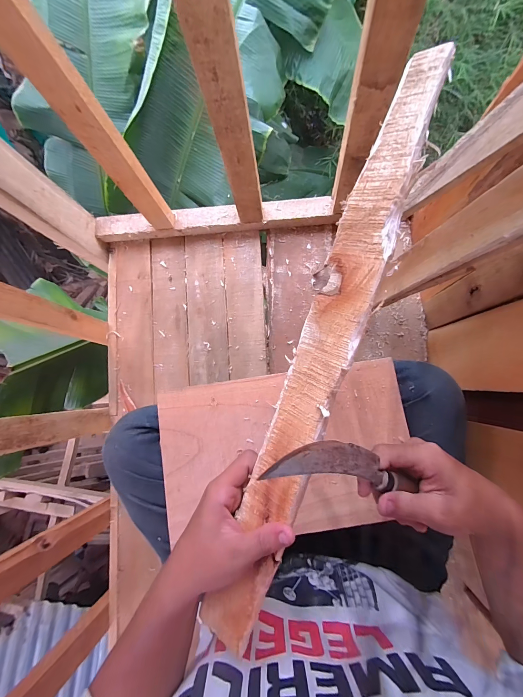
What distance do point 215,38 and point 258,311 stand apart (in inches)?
16.76

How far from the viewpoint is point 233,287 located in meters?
0.66

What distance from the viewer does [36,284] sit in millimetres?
1027

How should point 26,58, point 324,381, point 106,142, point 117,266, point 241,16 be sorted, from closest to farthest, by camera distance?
point 324,381 → point 26,58 → point 106,142 → point 117,266 → point 241,16

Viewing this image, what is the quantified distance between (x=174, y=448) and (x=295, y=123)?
8.504ft

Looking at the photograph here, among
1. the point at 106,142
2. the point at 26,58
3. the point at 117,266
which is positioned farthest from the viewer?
the point at 117,266

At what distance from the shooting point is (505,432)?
39.7cm

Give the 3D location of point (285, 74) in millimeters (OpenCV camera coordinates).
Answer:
(97, -1120, 1168)

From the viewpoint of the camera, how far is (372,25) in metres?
0.31

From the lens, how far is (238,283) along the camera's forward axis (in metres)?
0.66

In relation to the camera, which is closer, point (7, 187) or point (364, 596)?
point (364, 596)

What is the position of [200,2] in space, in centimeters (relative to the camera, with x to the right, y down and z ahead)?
(-6.0, -34.2, 28.2)

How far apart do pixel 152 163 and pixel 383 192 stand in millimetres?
1283

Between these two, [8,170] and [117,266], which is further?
[117,266]

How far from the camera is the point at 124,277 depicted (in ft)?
2.26

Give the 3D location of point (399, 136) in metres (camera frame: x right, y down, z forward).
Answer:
(0.111, -0.171, 0.229)

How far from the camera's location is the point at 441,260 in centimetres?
35.5

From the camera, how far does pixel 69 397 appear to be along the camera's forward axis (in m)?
1.04

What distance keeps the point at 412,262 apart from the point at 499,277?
113 mm

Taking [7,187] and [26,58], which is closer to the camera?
[26,58]

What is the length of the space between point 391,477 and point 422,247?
1.013 ft

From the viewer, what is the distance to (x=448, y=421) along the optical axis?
384 millimetres

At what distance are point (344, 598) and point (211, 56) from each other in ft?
2.14
